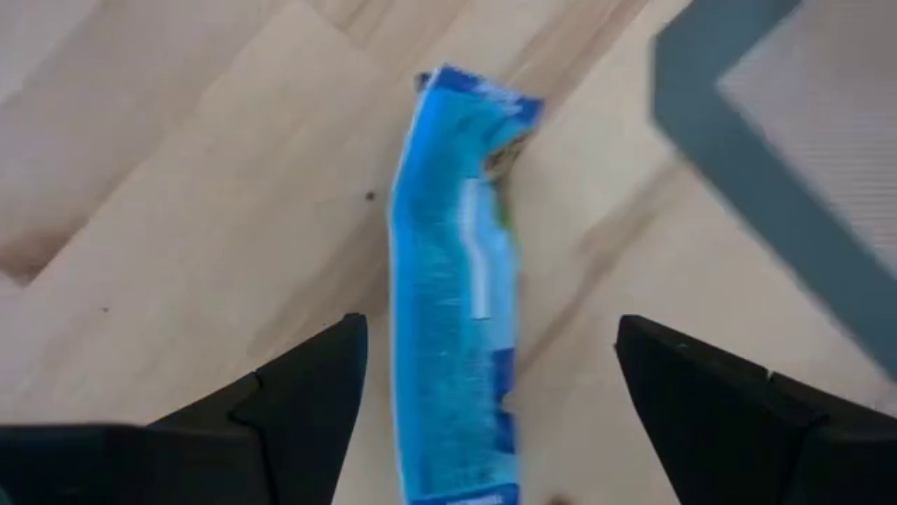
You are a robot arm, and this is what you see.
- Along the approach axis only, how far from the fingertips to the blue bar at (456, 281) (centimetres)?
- 2.2 centimetres more.
